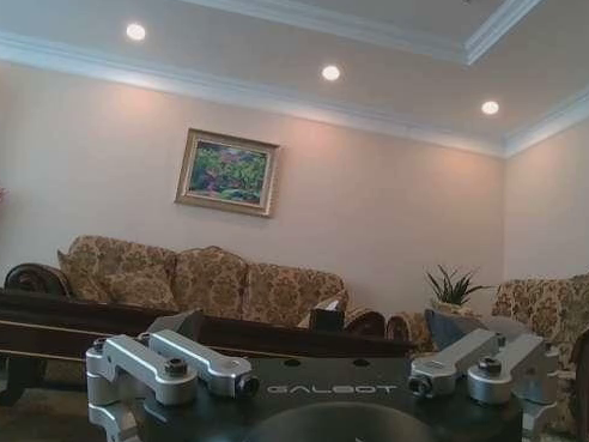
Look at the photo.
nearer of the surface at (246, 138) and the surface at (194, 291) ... the surface at (194, 291)
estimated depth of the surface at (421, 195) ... 439 cm
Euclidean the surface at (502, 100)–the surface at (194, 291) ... 301 cm
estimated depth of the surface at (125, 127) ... 398 cm
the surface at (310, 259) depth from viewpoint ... 406 cm
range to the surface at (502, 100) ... 399 cm
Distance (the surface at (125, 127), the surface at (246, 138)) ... 103 cm
